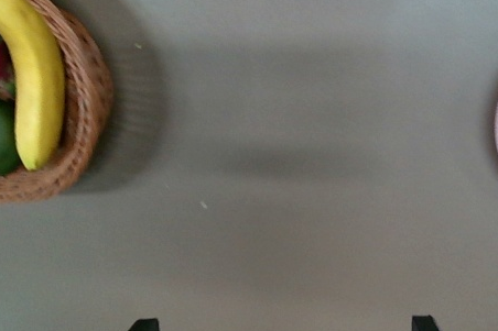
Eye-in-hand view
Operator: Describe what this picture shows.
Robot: A woven basket holding a banana and other produce sits at the upper left of a mostly empty grey surface, with a bit of a pink object at the right edge and dark gripper tips at the bottom.
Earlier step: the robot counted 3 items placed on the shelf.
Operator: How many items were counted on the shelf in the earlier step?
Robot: 3 items
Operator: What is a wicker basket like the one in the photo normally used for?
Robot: It is normally used for holding or carrying things such as fruit.
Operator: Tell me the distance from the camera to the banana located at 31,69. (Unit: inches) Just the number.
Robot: 16.1
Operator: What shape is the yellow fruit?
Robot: It is long and slightly curved.
